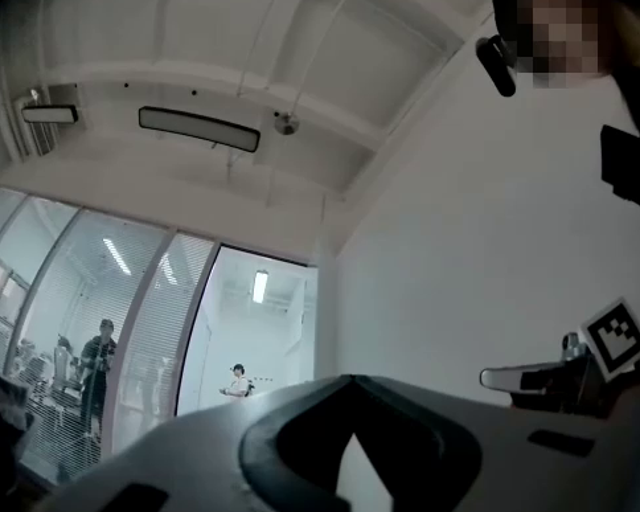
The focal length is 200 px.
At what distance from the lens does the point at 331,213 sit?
103.62 inches

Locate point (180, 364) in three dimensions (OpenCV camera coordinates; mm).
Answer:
(-988, 705, 1153)

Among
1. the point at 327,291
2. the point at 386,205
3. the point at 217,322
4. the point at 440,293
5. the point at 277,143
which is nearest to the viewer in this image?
the point at 440,293

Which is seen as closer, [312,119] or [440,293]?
[440,293]

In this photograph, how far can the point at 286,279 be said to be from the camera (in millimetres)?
4495

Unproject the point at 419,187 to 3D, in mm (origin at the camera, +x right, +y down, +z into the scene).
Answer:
(567, -416, 1050)

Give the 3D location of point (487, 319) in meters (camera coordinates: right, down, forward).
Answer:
(0.531, 0.197, 0.480)

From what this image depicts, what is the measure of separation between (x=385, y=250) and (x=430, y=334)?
0.65 m

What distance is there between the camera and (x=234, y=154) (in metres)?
2.52

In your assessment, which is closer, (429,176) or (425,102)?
(429,176)

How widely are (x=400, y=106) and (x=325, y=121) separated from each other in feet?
2.82

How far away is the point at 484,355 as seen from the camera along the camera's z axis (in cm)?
44.7

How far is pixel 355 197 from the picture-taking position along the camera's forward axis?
2.72 meters

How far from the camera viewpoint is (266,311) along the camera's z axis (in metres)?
5.00

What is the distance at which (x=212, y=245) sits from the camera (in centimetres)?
178.2

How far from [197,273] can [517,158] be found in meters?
2.11

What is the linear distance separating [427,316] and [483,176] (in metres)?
0.65

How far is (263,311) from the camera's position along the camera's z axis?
4966 mm

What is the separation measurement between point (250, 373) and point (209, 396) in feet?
3.26

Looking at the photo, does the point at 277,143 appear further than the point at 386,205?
Yes

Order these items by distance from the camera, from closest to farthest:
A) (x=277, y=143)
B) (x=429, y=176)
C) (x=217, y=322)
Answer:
(x=429, y=176) < (x=277, y=143) < (x=217, y=322)

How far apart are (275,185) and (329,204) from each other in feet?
2.47

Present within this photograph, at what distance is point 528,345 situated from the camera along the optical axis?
327 millimetres
